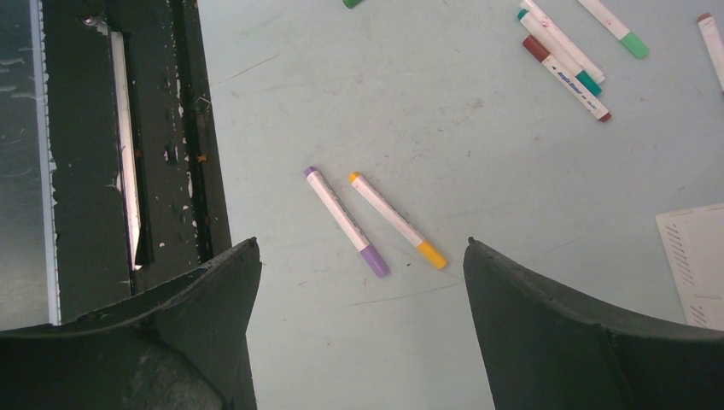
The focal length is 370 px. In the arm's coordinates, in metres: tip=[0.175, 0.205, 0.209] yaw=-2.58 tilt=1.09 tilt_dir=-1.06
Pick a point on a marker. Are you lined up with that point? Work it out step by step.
Marker: at (365, 249)
Where the gripper would land if lowered straight down: (343, 264)
Error right in the picture ≈ 0.020 m
Error up in the picture ≈ 0.012 m
Picture right, in the arm's axes = (cos(yaw), sin(yaw)) = (cos(-2.58), sin(-2.58)) = (-0.846, -0.533)
Picture up, in the arm's axes = (-sin(yaw), cos(yaw)) = (0.533, -0.846)
Move = error right · picture right + error up · picture up = 0.020 · (-0.846, -0.533) + 0.012 · (0.533, -0.846) = (-0.011, -0.021) m
New position = tip + move = (0.175, 0.205) + (-0.011, -0.021) = (0.164, 0.184) m
Distance to move = √((-0.011)² + (-0.021)²) = 0.024 m
Lined up (within 0.02 m)? 0.024 ≥ 0.02, so no
